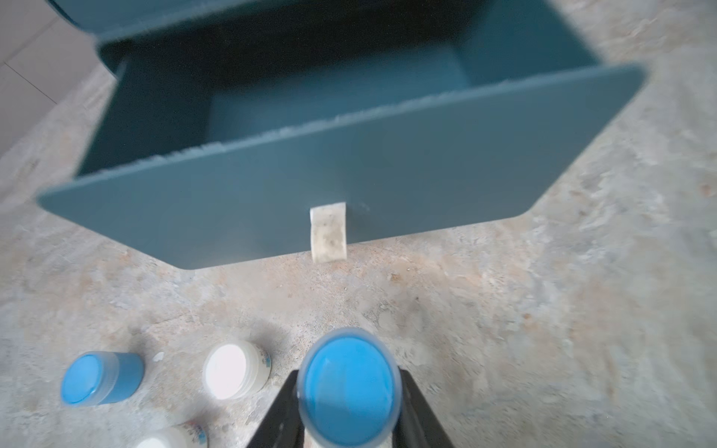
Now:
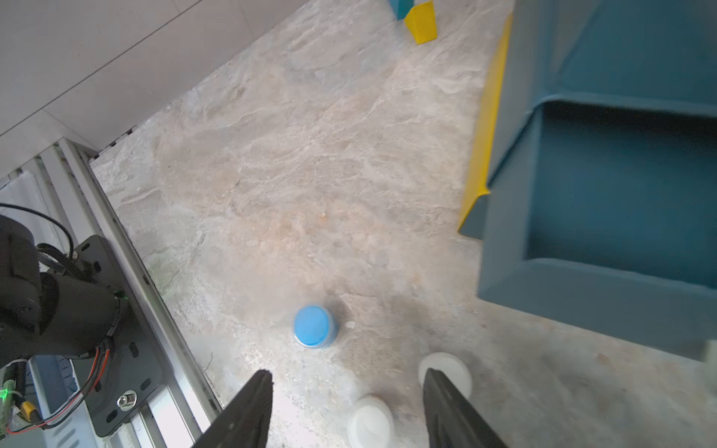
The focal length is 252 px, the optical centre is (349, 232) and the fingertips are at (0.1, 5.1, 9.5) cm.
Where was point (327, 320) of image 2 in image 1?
[99, 365]
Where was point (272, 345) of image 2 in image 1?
[72, 422]
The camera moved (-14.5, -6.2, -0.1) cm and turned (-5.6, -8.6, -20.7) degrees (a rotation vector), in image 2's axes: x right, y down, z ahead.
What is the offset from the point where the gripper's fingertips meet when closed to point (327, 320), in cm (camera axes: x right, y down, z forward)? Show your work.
Match in image 1: (99, 365)
Lens distortion: small
Without the rotation = (99, 365) rotated by (5.6, 8.6, 20.7) degrees = (149, 246)
Disparity in x = 149 − 327 = -178 px
Pixels from centre = 149 − 349 = -200 px
Depth = (focal length × move right − pixels from centre × move ahead) ÷ disparity = (252 × (-14.5) − (-200) × (-0.1)) ÷ (-178) = (-3654 − 20) ÷ (-178) = -3674 ÷ (-178) = 20.6 cm
Right of the camera ≈ -1.9 cm
Down from the camera ≈ 6.7 cm
Offset = (right, down, depth) − fingertips = (-1.9, 6.7, 20.6) − (0.1, 5.1, 9.5) = (-2.0, 1.6, 11.1) cm
Between the fingers? no
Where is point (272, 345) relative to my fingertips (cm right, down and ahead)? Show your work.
Match in image 1: (72, 422)
Lens distortion: small
Without the rotation = (72, 422) rotated by (5.6, 8.6, 20.7) degrees = (119, 281)
Disparity in x = 119 − 272 = -153 px
Pixels from centre = 119 − 349 = -230 px
Depth = (focal length × move right − pixels from centre × move ahead) ÷ disparity = (252 × (-14.5) − (-230) × (-0.1)) ÷ (-153) = (-3654 − 23) ÷ (-153) = -3677 ÷ (-153) = 24.0 cm
Right of the camera ≈ -7.4 cm
Down from the camera ≈ 10.0 cm
Offset = (right, down, depth) − fingertips = (-7.4, 10.0, 24.0) − (0.1, 5.1, 9.5) = (-7.5, 4.9, 14.5) cm
Between the fingers? no
